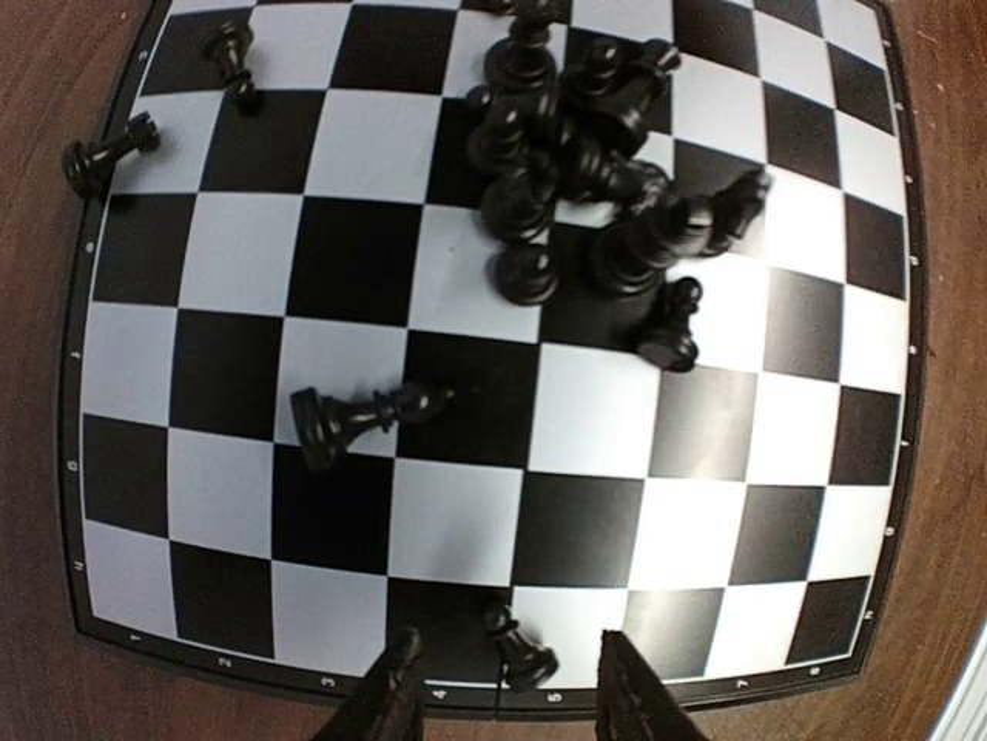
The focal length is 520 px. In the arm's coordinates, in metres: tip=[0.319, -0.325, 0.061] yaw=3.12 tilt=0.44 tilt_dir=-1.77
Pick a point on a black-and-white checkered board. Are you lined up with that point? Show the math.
Black-and-white checkered board: at (711, 510)
Where the gripper would land: (501, 590)
Gap right in the image: about 0.059 m
Gap up in the image: about 0.019 m
Image right, in the arm's axes = (cos(yaw), sin(yaw)) = (cos(3.12), sin(3.12)) = (-1.000, 0.022)
Image up, in the arm's axes = (-sin(yaw), cos(yaw)) = (-0.022, -1.000)
Move = gap right * image right + gap up * image up = 0.059 * (-1.000, 0.022) + 0.019 * (-0.022, -1.000) = (-0.059, -0.018) m
Target = tip + move = (0.319, -0.325) + (-0.059, -0.018) = (0.260, -0.343) m
Length of the move = sqrt((-0.059)^2 + (-0.018)^2) = 0.062 m
Lined up (within 0.02 m)? 0.062 >= 0.02, so no
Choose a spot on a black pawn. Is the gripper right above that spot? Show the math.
Black pawn: at (532, 664)
Where the gripper would land: (501, 590)
Gap right in the image: about 0.008 m
Gap up in the image: about -0.020 m
Image right, in the arm's axes = (cos(yaw), sin(yaw)) = (cos(3.12), sin(3.12)) = (-1.000, 0.022)
Image up, in the arm's axes = (-sin(yaw), cos(yaw)) = (-0.022, -1.000)
Move = gap right * image right + gap up * image up = 0.008 * (-1.000, 0.022) + (-0.020) * (-0.022, -1.000) = (-0.008, 0.020) m
Target = tip + move = (0.319, -0.325) + (-0.008, 0.020) = (0.311, -0.305) m
Length of the move = sqrt((-0.008)^2 + 0.020^2) = 0.022 m
Lined up (within 0.02 m)? 0.022 >= 0.02, so no
